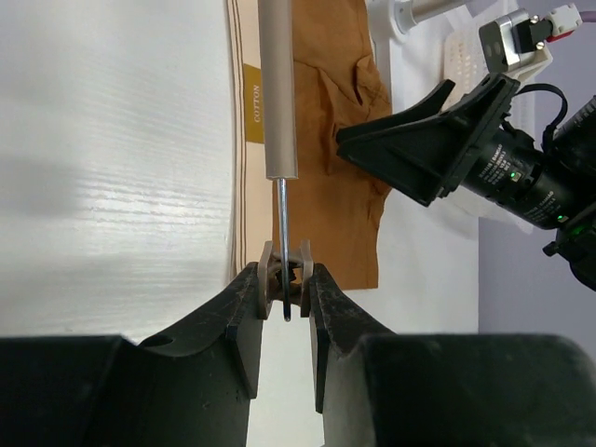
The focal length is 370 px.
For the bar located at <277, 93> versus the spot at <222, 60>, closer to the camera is the bar located at <277, 93>.
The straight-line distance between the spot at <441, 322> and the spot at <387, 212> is 25cm.
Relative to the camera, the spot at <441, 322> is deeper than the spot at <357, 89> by 20cm.
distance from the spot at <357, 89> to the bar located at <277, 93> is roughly 31cm
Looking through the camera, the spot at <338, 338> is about 7cm away.
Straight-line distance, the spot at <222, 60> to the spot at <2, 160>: 15cm.
